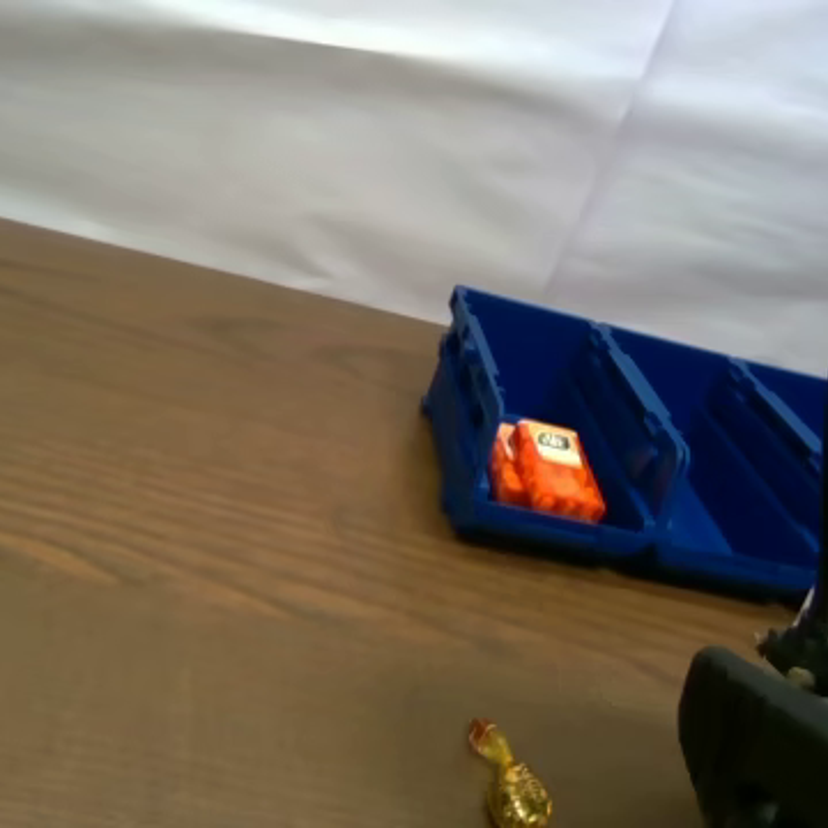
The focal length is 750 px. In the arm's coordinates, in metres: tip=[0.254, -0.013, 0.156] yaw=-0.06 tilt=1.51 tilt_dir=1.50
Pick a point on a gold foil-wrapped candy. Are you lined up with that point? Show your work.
Gold foil-wrapped candy: pixel (511, 785)
Going straight down, the gripper lands: below the image
Offset right in the image ≈ 0.108 m
Offset up in the image ≈ 0.102 m
Image right, in the arm's axes = (cos(yaw), sin(yaw)) = (cos(-0.06), sin(-0.06)) = (0.998, -0.060)
Image up, in the arm's axes = (-sin(yaw), cos(yaw)) = (0.060, 0.998)
Move = offset right × image right + offset up × image up = 0.108 × (0.998, -0.060) + 0.102 × (0.060, 0.998) = (0.114, 0.095) m
Target = tip + move = (0.254, -0.013) + (0.114, 0.095) = (0.368, 0.082) m
Distance to move = √(0.114² + 0.095²) = 0.148 m
Lined up (within 0.02 m)? 0.148 ≥ 0.02, so no
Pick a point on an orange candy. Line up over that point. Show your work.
Orange candy: pixel (550, 468)
Going straight down, the gripper lands: below the image
Offset right in the image ≈ 0.141 m
Offset up in the image ≈ 0.261 m
Image right, in the arm's axes = (cos(yaw), sin(yaw)) = (cos(-0.06), sin(-0.06)) = (0.998, -0.060)
Image up, in the arm's axes = (-sin(yaw), cos(yaw)) = (0.060, 0.998)
Move = offset right × image right + offset up × image up = 0.141 × (0.998, -0.060) + 0.261 × (0.060, 0.998) = (0.156, 0.252) m
Target = tip + move = (0.254, -0.013) + (0.156, 0.252) = (0.410, 0.239) m
Distance to move = √(0.156² + 0.252²) = 0.296 m
Lined up to begin with (within 0.02 m)? 0.296 ≥ 0.02, so no
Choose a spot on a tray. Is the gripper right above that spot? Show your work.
Tray: pixel (668, 493)
Going straight down, the gripper lands: below the image
Offset right in the image ≈ 0.196 m
Offset up in the image ≈ 0.246 m
Image right, in the arm's axes = (cos(yaw), sin(yaw)) = (cos(-0.06), sin(-0.06)) = (0.998, -0.060)
Image up, in the arm's axes = (-sin(yaw), cos(yaw)) = (0.060, 0.998)
Move = offset right × image right + offset up × image up = 0.196 × (0.998, -0.060) + 0.246 × (0.060, 0.998) = (0.210, 0.234) m
Target = tip + move = (0.254, -0.013) + (0.210, 0.234) = (0.464, 0.221) m
Distance to move = √(0.210² + 0.234²) = 0.314 m
Lined up (within 0.02 m)? 0.314 ≥ 0.02, so no
